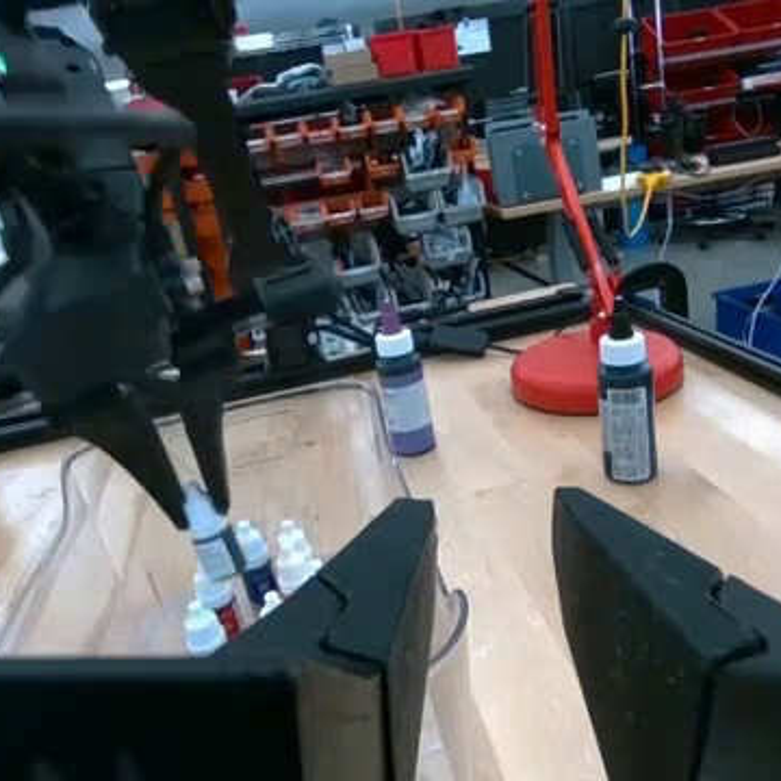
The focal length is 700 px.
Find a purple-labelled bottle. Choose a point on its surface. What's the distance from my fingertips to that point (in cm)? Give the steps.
Where the fingertips would meet: pixel (495, 512), depth ~ 10.9 cm
Purple-labelled bottle: pixel (395, 359), depth ~ 52.8 cm
Forward = object depth - fingertip depth = 52.8 - 10.9 = 41.9 cm
Right of the fingertips ~ -3.4 cm
Down from the fingertips ~ -4.4 cm
Total distance = sqrt(forward**2 + right**2 + down**2) = sqrt(41.9**2 + (-3.4)**2 + (-4.4)**2) = 42.3 cm
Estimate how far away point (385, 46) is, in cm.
212.1
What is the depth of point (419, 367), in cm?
54.1
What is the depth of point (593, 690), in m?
0.09
